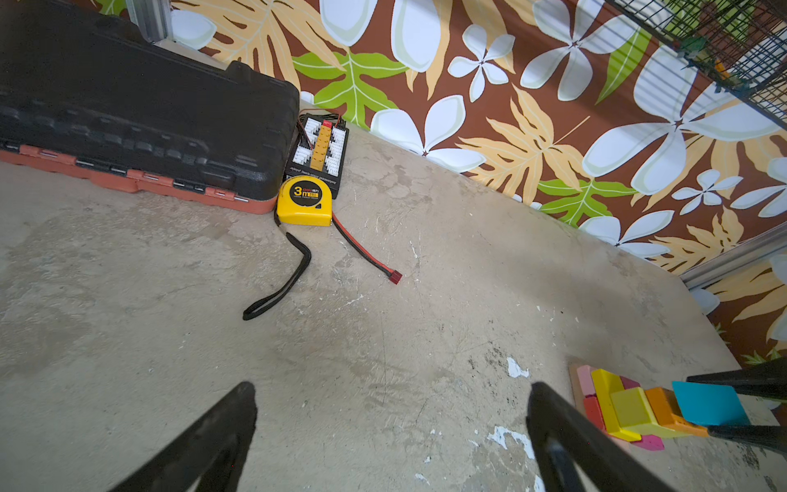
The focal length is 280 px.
<question>Lining up with the teal roof-shaped block located at (709, 402) — what's the left/right and up/down move for the gripper? Give it in mm.</question>
<answer>You'd go 269 millimetres to the right and 128 millimetres down.</answer>
<question>How far forward along the gripper's axis does the teal roof-shaped block located at (709, 402) sit relative to the gripper's fingertips? Give it in mm.</question>
<answer>I'd say 85 millimetres.</answer>
